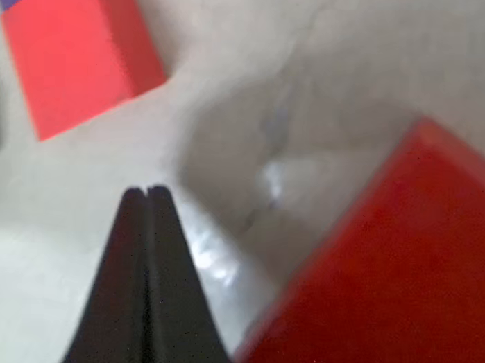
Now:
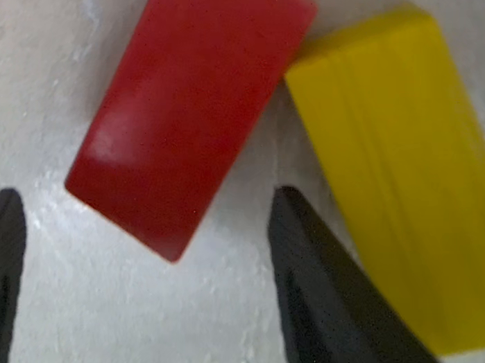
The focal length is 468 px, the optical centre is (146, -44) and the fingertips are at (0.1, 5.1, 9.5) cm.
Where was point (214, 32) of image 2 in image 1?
[464, 283]
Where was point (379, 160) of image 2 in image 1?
out of view
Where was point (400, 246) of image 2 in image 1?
out of view
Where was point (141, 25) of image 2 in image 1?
[353, 233]
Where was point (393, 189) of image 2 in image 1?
out of view
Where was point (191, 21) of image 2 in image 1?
[428, 254]
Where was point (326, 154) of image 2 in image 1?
out of view
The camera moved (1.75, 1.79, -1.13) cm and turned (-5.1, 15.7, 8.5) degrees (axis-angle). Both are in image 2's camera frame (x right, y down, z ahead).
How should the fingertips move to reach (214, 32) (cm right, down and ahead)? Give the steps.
Same point in image 1: (464, 283)
Lens distortion: small, but non-square pixels can throw off triangulation
Estimated depth ≈ 9.4 cm
Right of the camera = (x - centre x) * depth / focal length = (214 - 146) * 9.4 / 468 = 1.4 cm
Down from the camera = (y - centre y) * depth / focal length = (32 - (-44)) * 9.4 / 468 = 1.5 cm
Offset = (right, down, depth) - fingertips = (1.4, 1.5, 9.4) - (0.1, 5.1, 9.5) = (1.3, -3.6, -0.1) cm
Is that point where the fingertips would close? no
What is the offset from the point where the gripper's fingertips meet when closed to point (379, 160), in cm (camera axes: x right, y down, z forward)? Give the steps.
Same point in image 1: out of view, so can't triangulate
Estimated depth ≈ 9.0 cm
Right of the camera ≈ 4.5 cm
Down from the camera ≈ 3.7 cm
Offset = (right, down, depth) - fingertips = (4.5, 3.7, 9.0) - (0.1, 5.1, 9.5) = (4.4, -1.4, -0.5) cm
Is that point where the fingertips would close? maybe
